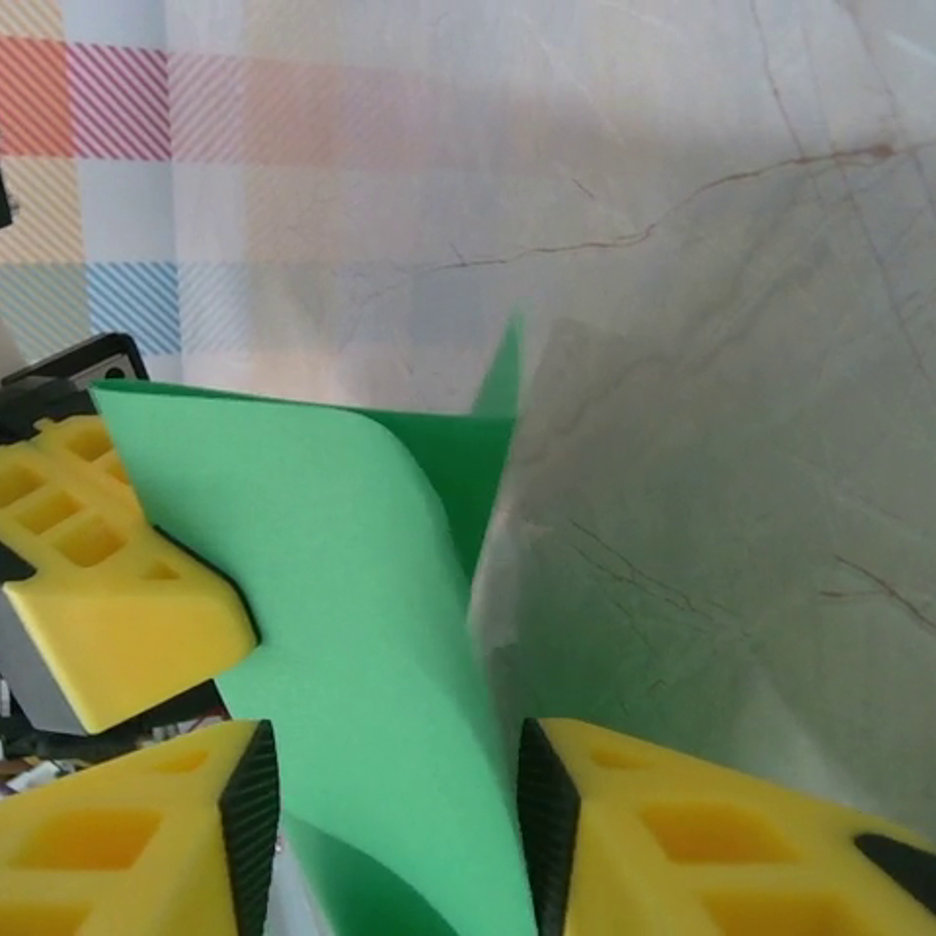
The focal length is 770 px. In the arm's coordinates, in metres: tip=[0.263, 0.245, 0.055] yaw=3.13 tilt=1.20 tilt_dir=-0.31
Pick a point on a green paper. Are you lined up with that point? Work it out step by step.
Green paper: pixel (344, 517)
Where the gripper would land if it went straight down: (707, 686)
Gap right in the picture ≈ -0.015 m
Gap up in the picture ≈ 0.027 m
Picture right, in the arm's axes = (cos(yaw), sin(yaw)) = (cos(3.13), sin(3.13)) = (-1.000, 0.012)
Picture up, in the arm's axes = (-sin(yaw), cos(yaw)) = (-0.012, -1.000)
Move = gap right * picture right + gap up * picture up = -0.015 * (-1.000, 0.012) + 0.027 * (-0.012, -1.000) = (0.015, -0.027) m
Target = tip + move = (0.263, 0.245) + (0.015, -0.027) = (0.278, 0.218) m
Distance to move = sqrt(0.015^2 + (-0.027)^2) = 0.031 m
Lined up (within 0.02 m)? 0.031 >= 0.02, so no
